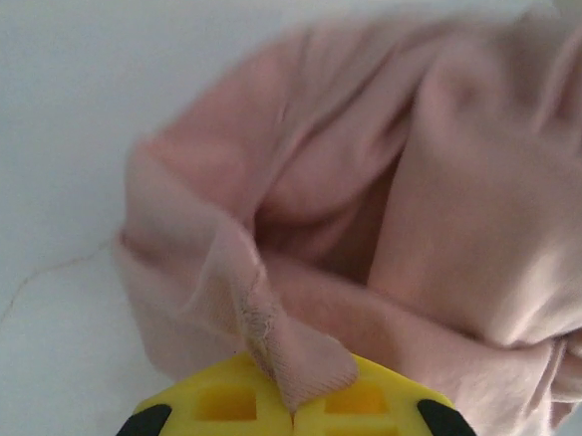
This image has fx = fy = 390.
Report the depth value at the t-shirt at (298, 359).
a) 4.3 cm
b) 7.3 cm
Answer:
b
how far away is the spot at (47, 10) from the camera in this shot
a) 28.7 cm
b) 7.7 cm
c) 14.8 cm
Answer:
a
Work out whether the spot at (363, 377) or the spot at (83, 291) is the more distant one.
a) the spot at (83, 291)
b) the spot at (363, 377)
Answer:
a
Let me know the depth of the spot at (102, 274).
a) 52.4 cm
b) 23.9 cm
c) 114.7 cm
d) 10.9 cm
Answer:
b
Order the spot at (16, 354) and the spot at (160, 60) by distance to the camera: which is closest?
a) the spot at (16, 354)
b) the spot at (160, 60)
Answer:
a
depth of the spot at (8, 348)
a) 45.5 cm
b) 31.0 cm
c) 21.1 cm
Answer:
c
Q: distance between the t-shirt at (298, 359) and the spot at (160, 60)?
a) 29.5 cm
b) 13.6 cm
Answer:
a
Kindly provide the distance between the spot at (363, 377) and the spot at (16, 354).
a) 15.0 cm
b) 46.6 cm
c) 21.9 cm
d) 31.9 cm
Answer:
c
